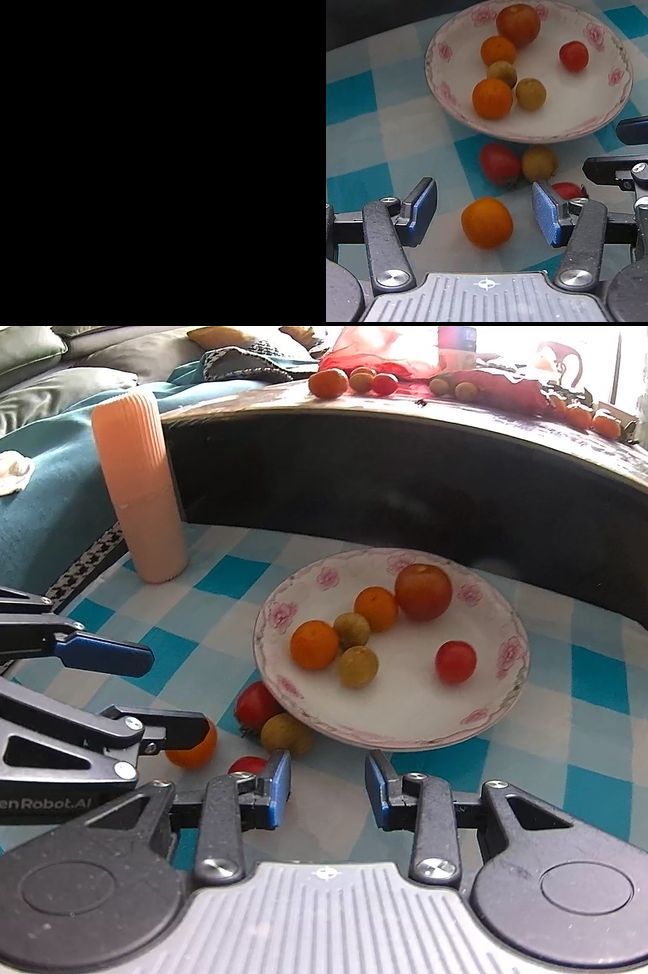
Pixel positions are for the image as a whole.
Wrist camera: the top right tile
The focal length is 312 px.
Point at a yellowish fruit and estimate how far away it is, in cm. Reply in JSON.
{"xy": [539, 163], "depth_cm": 21.1}
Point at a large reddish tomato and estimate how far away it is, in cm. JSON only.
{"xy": [518, 24], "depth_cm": 27.7}
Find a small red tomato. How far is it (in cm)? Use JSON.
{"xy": [574, 55], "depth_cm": 27.1}
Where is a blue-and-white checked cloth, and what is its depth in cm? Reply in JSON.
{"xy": [354, 99], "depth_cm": 27.9}
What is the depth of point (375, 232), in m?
0.08
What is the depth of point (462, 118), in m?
0.22
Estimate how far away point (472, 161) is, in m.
0.24
